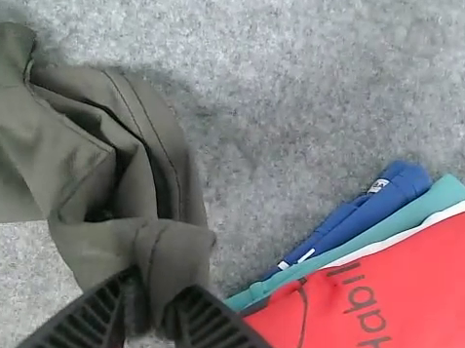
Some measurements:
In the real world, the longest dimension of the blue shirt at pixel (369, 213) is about 101 mm.
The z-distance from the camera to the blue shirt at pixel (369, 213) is 257 mm.
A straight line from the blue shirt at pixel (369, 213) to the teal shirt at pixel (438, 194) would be 39 mm long.
